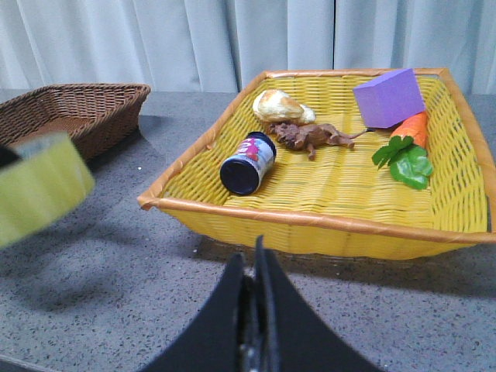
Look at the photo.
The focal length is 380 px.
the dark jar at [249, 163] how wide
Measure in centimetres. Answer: Probably around 4.2 cm.
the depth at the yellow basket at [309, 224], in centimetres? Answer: Maybe 28.9 cm.
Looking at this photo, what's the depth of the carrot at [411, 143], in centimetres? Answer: About 44.2 cm.
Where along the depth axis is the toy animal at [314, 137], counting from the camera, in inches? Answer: About 20.2 in from the camera.
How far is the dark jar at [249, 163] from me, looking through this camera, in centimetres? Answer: About 41.5 cm from the camera.
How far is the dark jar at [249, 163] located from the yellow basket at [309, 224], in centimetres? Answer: 14.3 cm
